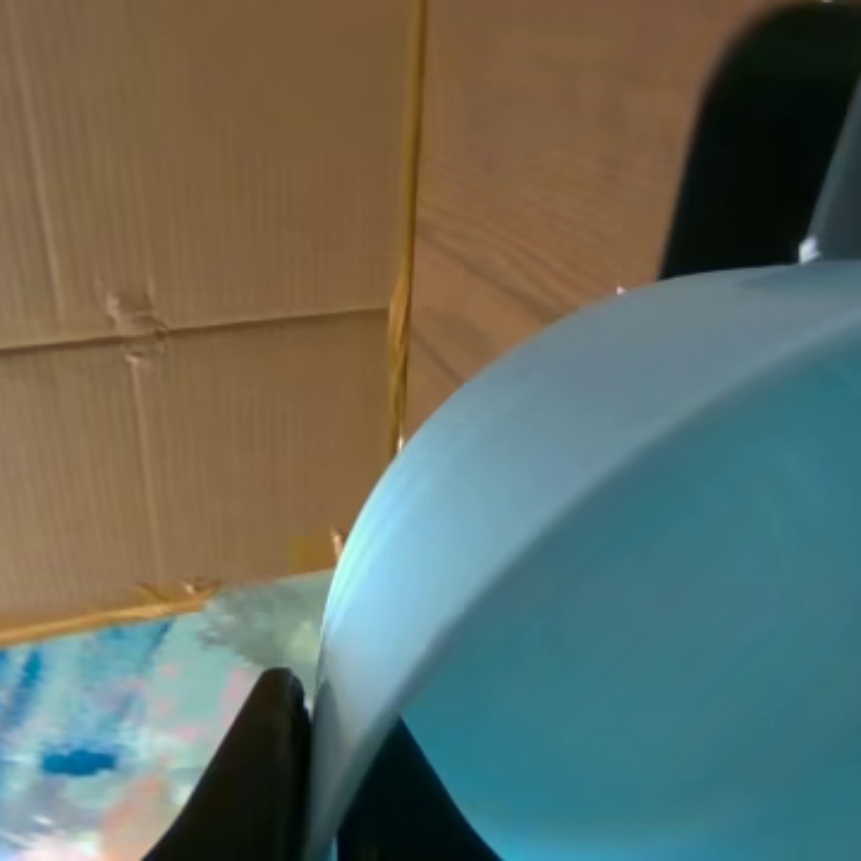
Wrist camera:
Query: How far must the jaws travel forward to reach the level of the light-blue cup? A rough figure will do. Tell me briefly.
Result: 0.03 m ahead.
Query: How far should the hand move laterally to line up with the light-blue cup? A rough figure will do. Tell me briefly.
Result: About 0.08 m to the right.
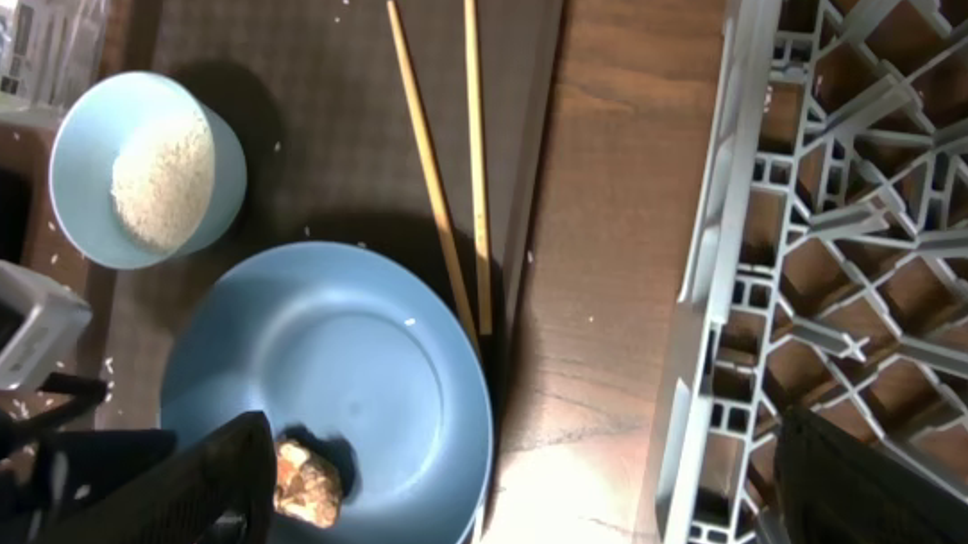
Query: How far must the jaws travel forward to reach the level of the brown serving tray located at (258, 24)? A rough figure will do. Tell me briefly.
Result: 0.34 m ahead.
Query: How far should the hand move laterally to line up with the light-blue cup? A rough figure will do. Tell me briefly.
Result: About 0.25 m to the left.
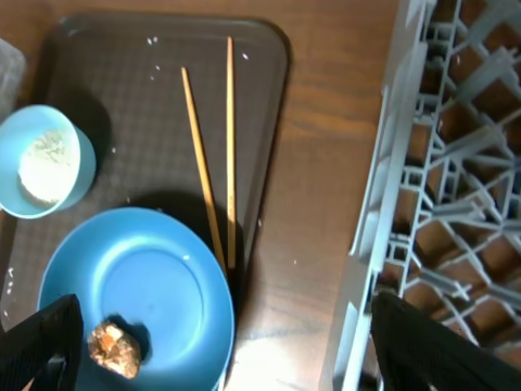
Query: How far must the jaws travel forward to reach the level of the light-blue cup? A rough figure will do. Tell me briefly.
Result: 0.32 m ahead.
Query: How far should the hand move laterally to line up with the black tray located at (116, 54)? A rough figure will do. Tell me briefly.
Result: About 0.13 m to the left.
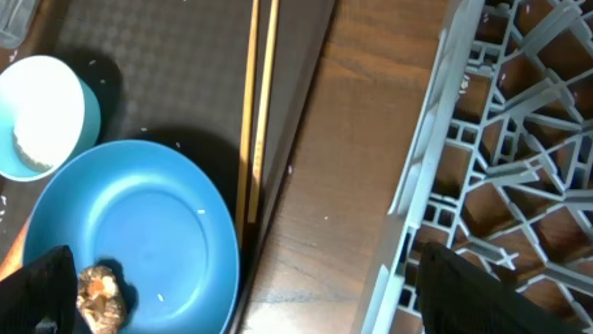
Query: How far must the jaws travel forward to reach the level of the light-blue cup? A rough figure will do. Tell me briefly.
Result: 0.34 m ahead.
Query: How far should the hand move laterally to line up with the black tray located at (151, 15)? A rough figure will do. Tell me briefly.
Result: About 0.10 m to the left.
